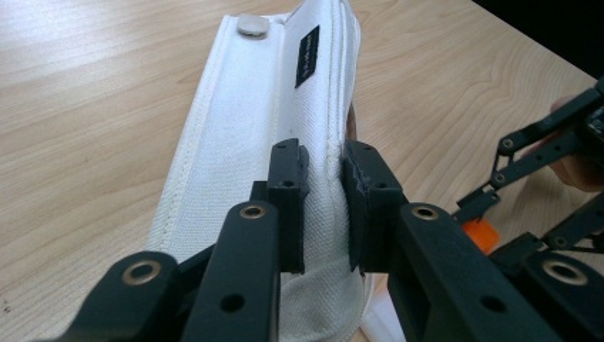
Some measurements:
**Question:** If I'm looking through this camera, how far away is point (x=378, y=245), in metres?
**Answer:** Around 0.086m.

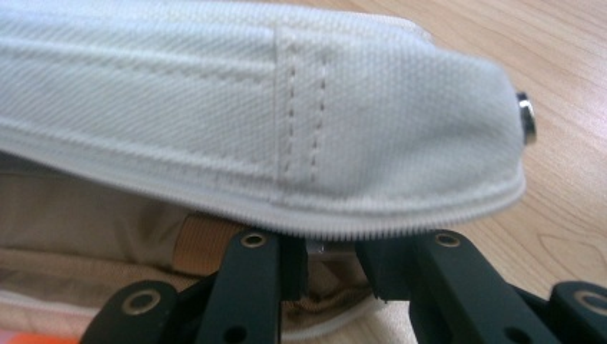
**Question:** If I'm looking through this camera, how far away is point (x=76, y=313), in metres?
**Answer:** Around 0.096m.

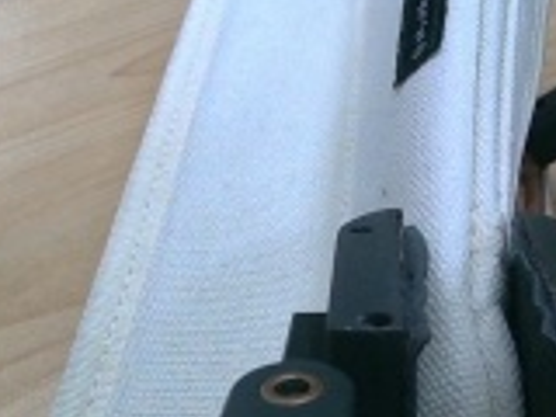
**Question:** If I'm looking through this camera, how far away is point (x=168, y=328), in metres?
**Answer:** Around 0.186m.

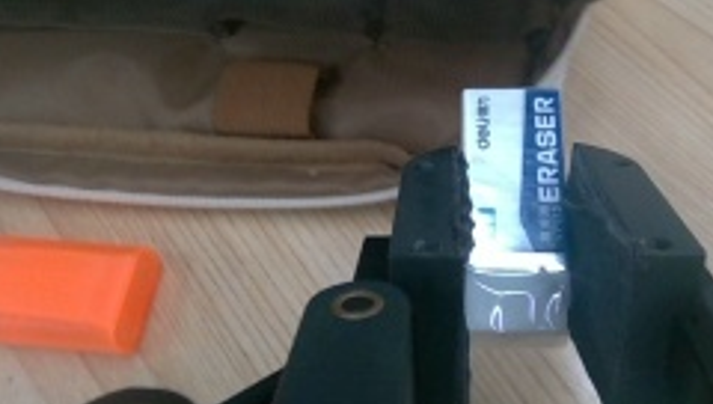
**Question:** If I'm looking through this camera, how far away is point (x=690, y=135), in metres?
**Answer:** Around 0.149m.

